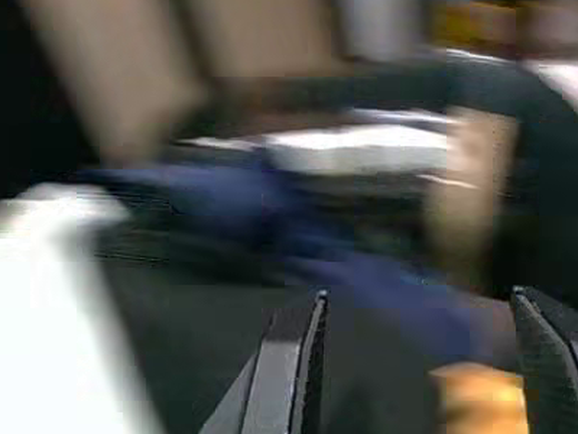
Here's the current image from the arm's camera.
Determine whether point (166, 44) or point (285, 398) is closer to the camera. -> point (285, 398)
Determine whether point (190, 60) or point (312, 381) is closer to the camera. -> point (312, 381)
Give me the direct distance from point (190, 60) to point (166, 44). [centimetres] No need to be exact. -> 4
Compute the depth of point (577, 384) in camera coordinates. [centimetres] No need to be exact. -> 8
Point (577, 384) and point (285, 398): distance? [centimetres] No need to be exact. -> 4
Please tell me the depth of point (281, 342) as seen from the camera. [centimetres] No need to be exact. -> 9
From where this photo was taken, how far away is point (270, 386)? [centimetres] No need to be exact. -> 8
